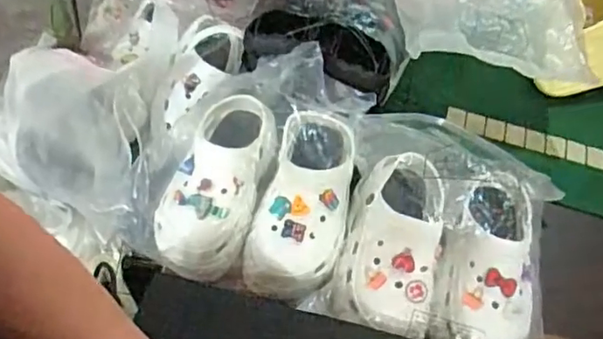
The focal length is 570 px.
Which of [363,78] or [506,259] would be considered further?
[363,78]

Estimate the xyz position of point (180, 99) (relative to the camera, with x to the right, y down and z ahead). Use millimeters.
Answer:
(-181, -105, 855)

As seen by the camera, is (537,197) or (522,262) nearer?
(522,262)

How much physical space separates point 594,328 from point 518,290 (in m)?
0.345

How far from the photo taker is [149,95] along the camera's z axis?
0.932 metres

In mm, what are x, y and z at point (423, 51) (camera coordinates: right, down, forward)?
(186, -180, 871)

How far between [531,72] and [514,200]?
263 mm

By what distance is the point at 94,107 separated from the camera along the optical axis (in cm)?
80.4

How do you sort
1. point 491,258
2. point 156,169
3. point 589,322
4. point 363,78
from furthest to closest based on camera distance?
1. point 589,322
2. point 363,78
3. point 156,169
4. point 491,258

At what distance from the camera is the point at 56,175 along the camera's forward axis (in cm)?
78.7

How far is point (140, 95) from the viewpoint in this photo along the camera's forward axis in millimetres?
914

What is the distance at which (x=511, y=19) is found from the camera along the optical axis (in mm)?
824

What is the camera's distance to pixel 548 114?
0.901m

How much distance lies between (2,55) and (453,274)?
1.365 meters

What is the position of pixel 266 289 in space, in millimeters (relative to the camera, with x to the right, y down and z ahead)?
(-39, 137, 652)

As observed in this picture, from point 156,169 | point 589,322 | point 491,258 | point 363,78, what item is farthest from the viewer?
point 589,322

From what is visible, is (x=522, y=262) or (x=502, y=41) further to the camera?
(x=502, y=41)

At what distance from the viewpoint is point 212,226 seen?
645 millimetres

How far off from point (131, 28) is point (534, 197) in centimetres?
68.4

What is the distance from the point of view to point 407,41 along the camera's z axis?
34.24 inches

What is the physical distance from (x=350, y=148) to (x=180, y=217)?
22.6 cm

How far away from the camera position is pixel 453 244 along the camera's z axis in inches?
25.42

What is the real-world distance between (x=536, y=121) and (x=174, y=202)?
1.924ft
